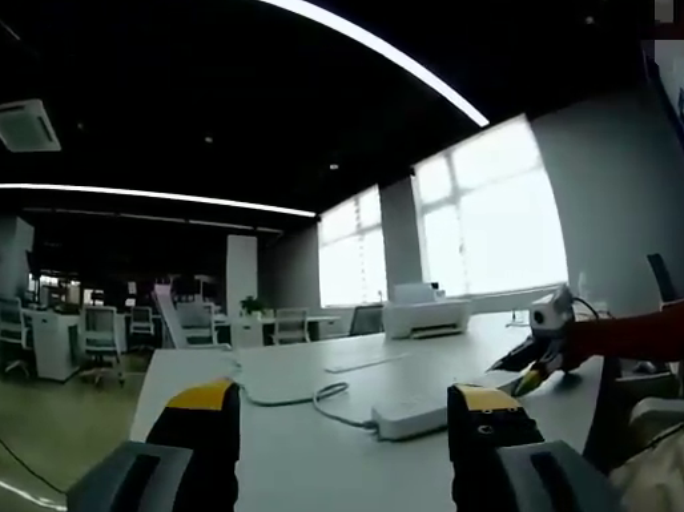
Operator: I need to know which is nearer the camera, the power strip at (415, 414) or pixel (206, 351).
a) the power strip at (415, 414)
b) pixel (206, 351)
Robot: a
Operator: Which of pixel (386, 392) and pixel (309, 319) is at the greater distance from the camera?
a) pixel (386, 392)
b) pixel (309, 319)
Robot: b
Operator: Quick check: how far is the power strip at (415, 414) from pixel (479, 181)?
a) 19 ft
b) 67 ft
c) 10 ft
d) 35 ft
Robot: c
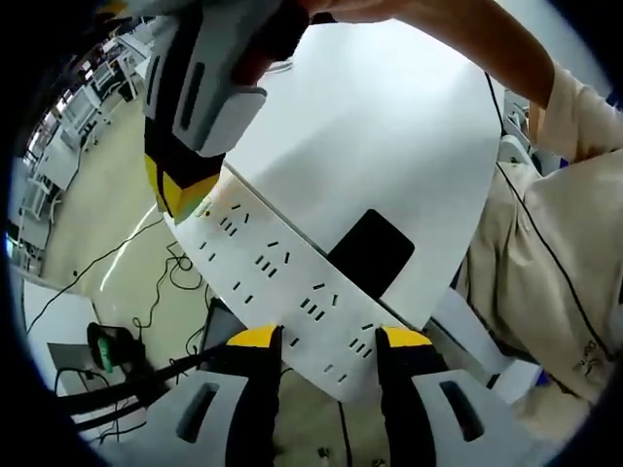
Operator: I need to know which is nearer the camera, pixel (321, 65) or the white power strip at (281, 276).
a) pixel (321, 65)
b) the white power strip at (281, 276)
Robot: b
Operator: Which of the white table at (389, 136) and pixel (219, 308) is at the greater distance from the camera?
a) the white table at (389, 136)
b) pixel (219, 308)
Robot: b
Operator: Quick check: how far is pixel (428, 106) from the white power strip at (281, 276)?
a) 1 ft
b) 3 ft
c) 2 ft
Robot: a
